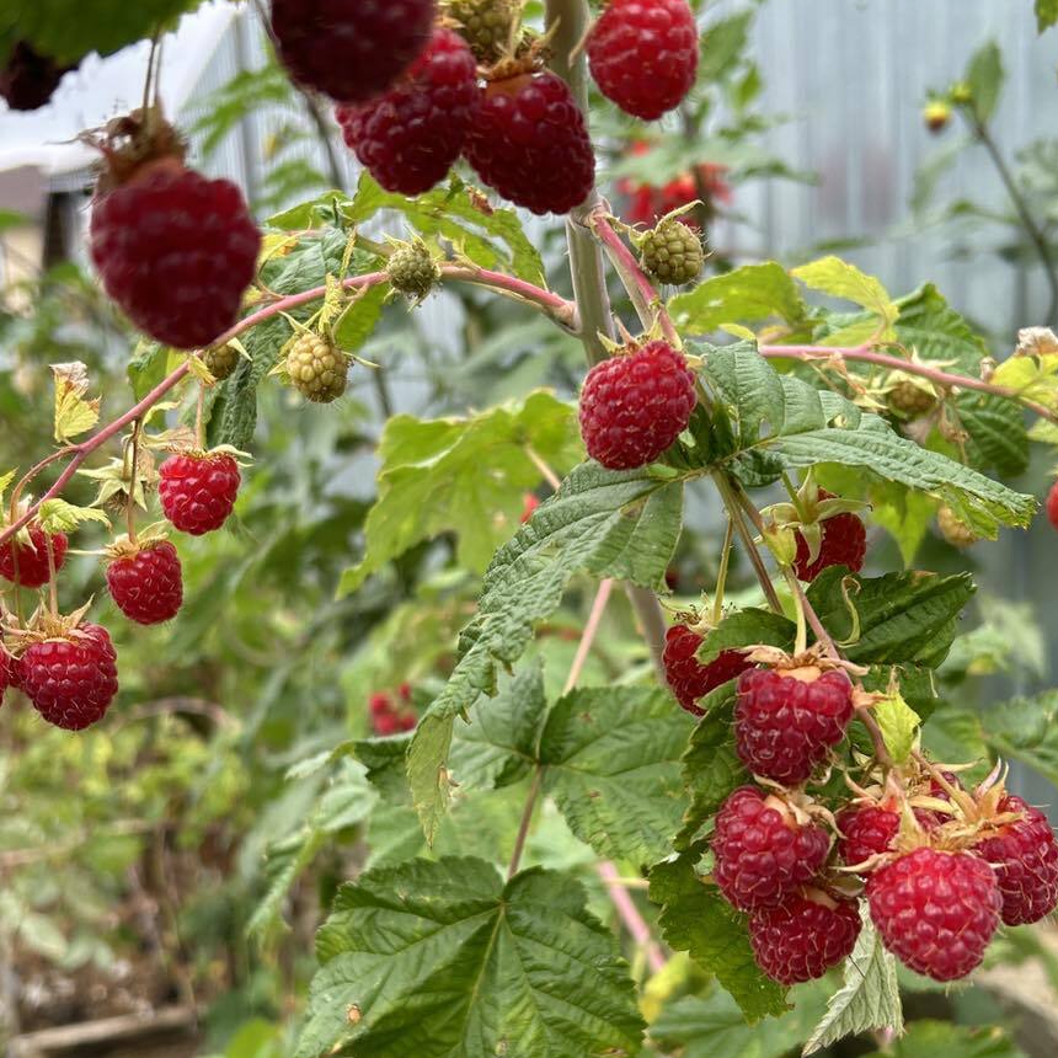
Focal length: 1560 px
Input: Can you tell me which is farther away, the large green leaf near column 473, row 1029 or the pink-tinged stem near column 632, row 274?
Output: The large green leaf.
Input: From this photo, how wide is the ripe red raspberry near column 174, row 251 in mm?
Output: 20 mm.
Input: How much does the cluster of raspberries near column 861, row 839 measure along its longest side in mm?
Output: 65 mm.
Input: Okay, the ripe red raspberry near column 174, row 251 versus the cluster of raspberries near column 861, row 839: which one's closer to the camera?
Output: The ripe red raspberry.
